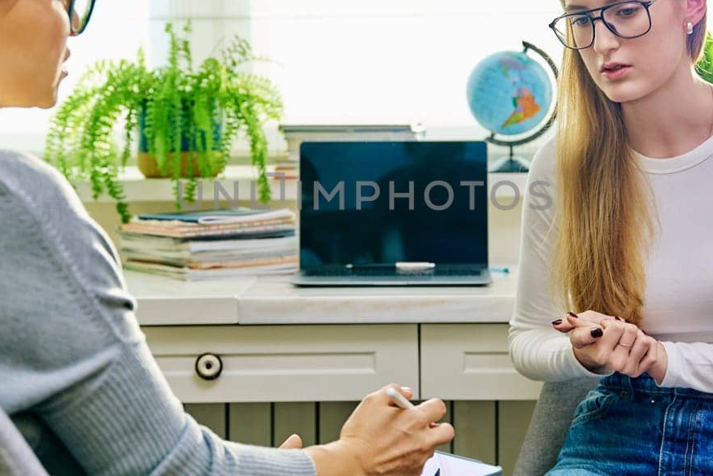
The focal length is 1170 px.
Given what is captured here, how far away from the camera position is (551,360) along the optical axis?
4.89 ft

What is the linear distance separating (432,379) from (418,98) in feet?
2.77

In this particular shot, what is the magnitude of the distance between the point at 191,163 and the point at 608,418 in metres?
1.11

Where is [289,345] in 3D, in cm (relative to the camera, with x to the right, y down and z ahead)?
(-10, 16, 181)

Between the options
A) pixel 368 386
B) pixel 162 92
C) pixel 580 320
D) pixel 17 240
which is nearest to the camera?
pixel 17 240

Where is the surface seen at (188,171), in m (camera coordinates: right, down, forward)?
(-0.33, -0.13, 2.30)

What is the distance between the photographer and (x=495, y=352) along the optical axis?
180 centimetres

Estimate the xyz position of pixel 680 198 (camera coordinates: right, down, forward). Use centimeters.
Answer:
(41, -5, 146)

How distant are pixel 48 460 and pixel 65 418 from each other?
0.06 metres

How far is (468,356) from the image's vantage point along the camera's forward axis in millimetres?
1805

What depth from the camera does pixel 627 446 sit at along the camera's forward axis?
4.62 feet

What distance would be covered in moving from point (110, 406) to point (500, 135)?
61.5 inches

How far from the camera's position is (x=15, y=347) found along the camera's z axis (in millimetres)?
787

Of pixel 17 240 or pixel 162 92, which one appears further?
pixel 162 92

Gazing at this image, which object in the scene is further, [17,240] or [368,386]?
[368,386]

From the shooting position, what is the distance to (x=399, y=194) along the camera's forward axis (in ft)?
6.43

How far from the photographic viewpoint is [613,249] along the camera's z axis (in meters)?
1.48

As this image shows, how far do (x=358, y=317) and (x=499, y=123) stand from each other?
645mm

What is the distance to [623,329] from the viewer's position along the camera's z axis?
4.45 feet

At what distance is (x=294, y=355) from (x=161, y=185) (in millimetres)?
669

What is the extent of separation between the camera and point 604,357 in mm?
1342

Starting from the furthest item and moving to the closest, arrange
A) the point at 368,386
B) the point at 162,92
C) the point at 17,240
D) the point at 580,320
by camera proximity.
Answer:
the point at 162,92 → the point at 368,386 → the point at 580,320 → the point at 17,240

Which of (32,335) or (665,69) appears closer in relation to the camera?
(32,335)
